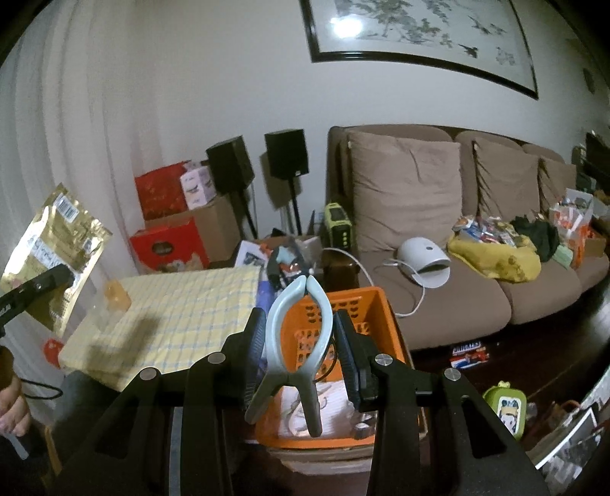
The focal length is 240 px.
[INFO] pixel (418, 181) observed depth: 87.1 centimetres.
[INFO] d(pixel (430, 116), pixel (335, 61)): 58.7 centimetres.
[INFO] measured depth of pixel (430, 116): 97.3 centimetres.
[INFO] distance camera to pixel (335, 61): 88.7 centimetres.
